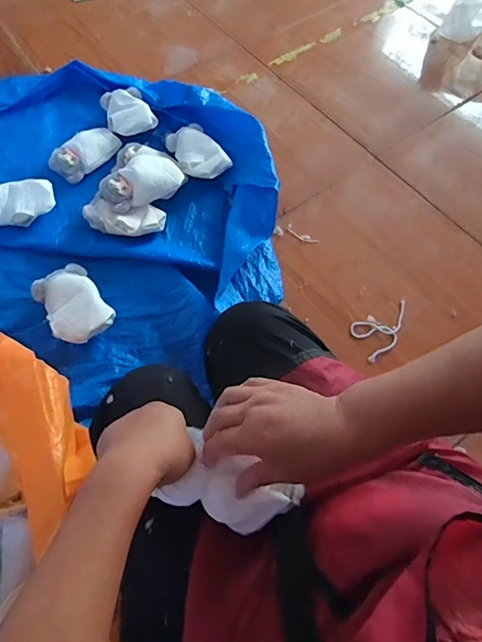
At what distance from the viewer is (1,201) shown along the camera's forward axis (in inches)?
37.82

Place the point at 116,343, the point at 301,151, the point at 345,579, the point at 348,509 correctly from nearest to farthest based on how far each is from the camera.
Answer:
the point at 345,579, the point at 348,509, the point at 116,343, the point at 301,151

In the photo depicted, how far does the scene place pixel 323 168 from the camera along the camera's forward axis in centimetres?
116.8

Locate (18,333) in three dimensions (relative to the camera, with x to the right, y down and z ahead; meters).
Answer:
(-0.465, 0.023, 0.908)

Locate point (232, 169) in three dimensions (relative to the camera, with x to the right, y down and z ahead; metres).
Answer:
(-0.021, -0.390, 1.086)

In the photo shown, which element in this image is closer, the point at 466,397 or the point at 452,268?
the point at 466,397

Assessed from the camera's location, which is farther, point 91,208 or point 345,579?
point 91,208

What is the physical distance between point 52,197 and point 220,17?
84.8cm

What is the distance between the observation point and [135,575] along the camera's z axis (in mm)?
455

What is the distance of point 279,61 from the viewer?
128.1 centimetres

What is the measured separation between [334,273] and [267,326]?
51.3cm

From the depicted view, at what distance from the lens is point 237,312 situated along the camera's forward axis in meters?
0.57

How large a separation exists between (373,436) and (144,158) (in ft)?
2.87

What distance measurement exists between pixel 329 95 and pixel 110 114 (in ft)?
2.12

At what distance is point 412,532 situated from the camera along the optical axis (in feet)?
1.34

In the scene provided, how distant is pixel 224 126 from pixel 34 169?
0.50 m

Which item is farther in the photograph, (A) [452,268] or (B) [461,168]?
(B) [461,168]

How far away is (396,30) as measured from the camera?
1.39 meters

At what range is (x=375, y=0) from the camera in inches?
57.21

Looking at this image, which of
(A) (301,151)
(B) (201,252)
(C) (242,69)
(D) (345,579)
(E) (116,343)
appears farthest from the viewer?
(C) (242,69)

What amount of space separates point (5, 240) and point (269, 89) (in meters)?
0.85

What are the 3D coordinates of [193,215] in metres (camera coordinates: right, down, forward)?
(-0.119, -0.262, 1.056)

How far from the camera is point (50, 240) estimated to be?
0.99 meters
